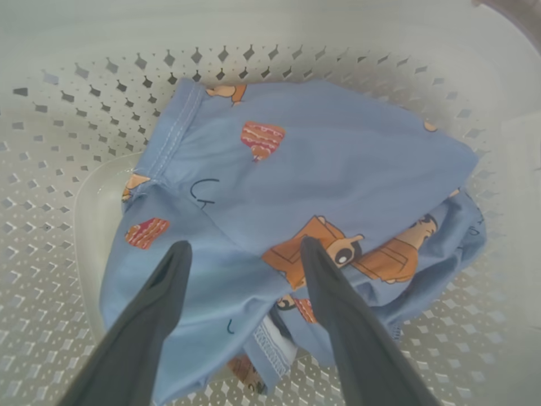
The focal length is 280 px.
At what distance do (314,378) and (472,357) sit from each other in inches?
4.12

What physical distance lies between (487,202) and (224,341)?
16.5 cm

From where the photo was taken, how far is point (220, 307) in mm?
132

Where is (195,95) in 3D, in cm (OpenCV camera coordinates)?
(-3.6, -5.2, 13.3)

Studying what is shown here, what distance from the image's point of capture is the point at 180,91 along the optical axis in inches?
5.13

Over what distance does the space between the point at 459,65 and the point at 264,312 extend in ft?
0.49

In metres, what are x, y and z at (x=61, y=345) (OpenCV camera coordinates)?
(-0.113, 0.077, 0.143)

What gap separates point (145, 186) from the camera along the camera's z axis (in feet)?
0.48

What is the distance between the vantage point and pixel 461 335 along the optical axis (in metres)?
0.19

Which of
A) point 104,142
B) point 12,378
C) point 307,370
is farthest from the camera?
point 307,370

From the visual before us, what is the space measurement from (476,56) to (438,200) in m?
0.07

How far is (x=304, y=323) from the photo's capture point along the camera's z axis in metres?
0.16

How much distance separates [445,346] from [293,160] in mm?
167

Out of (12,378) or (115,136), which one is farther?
(115,136)

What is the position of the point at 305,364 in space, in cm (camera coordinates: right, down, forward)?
(2.6, 12.3, 21.8)

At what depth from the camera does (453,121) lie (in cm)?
15.8

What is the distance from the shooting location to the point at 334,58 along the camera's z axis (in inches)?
5.27

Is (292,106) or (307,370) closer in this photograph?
(292,106)

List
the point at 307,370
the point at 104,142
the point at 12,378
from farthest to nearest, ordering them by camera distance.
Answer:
1. the point at 307,370
2. the point at 104,142
3. the point at 12,378

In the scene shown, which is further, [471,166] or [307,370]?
[307,370]

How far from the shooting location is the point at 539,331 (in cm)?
14.9

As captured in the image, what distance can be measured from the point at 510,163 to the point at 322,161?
10.1 centimetres

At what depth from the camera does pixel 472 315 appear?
0.594 ft
